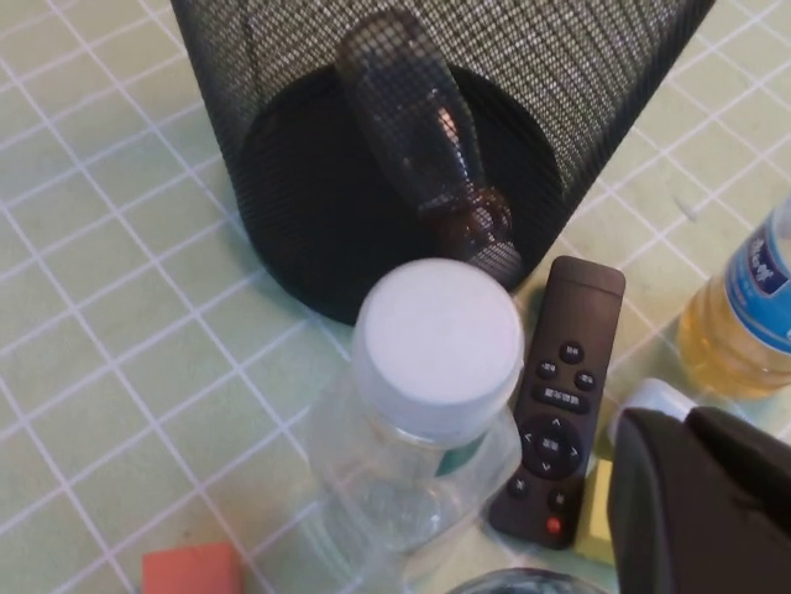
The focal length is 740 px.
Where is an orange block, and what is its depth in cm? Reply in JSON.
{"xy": [207, 568], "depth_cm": 31.3}
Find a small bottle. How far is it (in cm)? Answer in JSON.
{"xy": [413, 436], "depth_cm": 17.9}
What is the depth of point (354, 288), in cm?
37.4
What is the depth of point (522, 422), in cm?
36.4
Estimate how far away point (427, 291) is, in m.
0.175
